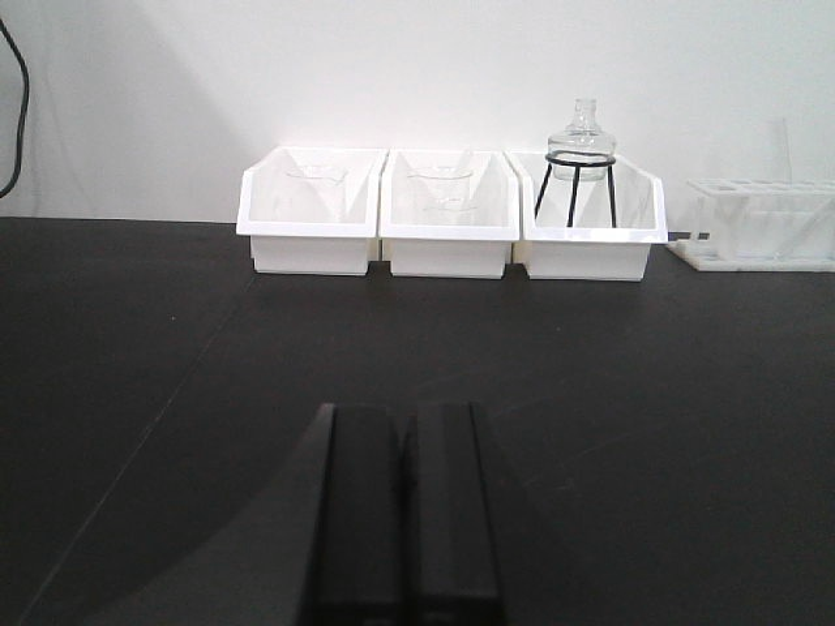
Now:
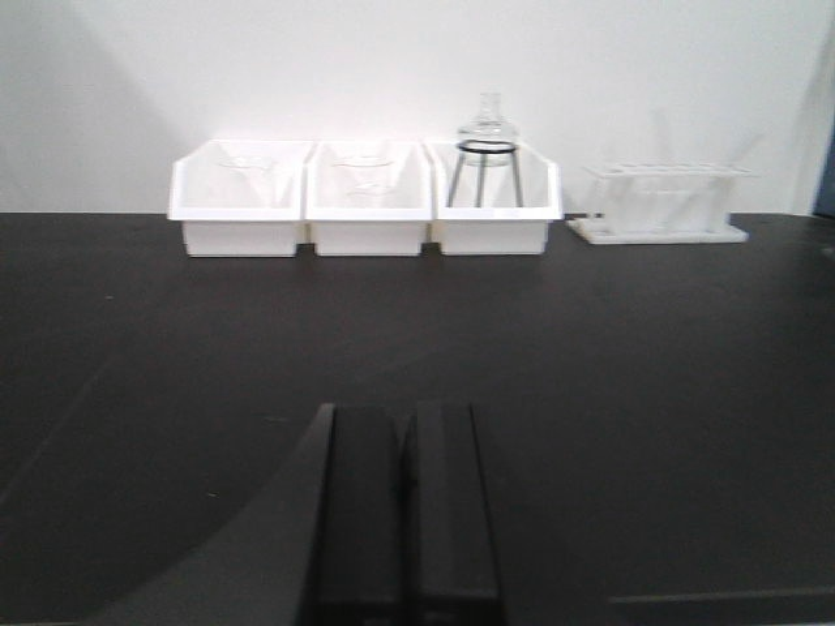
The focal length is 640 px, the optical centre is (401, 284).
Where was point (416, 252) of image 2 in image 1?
[500, 274]
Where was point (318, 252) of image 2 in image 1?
[393, 272]
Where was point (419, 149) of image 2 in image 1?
[503, 160]
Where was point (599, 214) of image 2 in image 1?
[703, 235]
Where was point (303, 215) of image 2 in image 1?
[376, 232]
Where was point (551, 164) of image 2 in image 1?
[654, 181]
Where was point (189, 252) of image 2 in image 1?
[256, 267]
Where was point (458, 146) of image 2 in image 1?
[548, 158]
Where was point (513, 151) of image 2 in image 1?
[610, 165]
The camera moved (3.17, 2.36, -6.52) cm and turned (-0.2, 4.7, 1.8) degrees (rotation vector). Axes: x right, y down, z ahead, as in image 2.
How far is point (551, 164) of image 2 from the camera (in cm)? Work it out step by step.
Match in image 1: (654, 181)
Lens distortion: small
Corrected for the turn = (654, 181) rotated by (0.2, -4.7, -1.8) degrees = (592, 175)
Disparity in x = 592 − 551 = 41 px
Pixels from centre = 592 − 401 = 191 px
Depth = (focal length × move right − pixels from centre × move ahead) / disparity = (640 × 3.17 − 191 × (-6.52)) / 41 = (2028.8 − (-1245.32)) / 41 = 3274.12 / 41 = 79.9 cm
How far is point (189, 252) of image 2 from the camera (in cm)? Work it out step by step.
Match in image 1: (256, 267)
Lens distortion: small
Corrected for the turn = (256, 267) rotated by (0.2, -4.7, -1.8) degrees = (199, 270)
Disparity in y = 270 − 252 = 18 px
Pixels from centre = 270 − 284 = -14 px
Depth = (focal length × move down − pixels from centre × move ahead) / disparity = (640 × 2.36 − (-14) × (-6.52)) / 18 = (1510.4 − 91.28) / 18 = 1419.12 / 18 = 78.8 cm
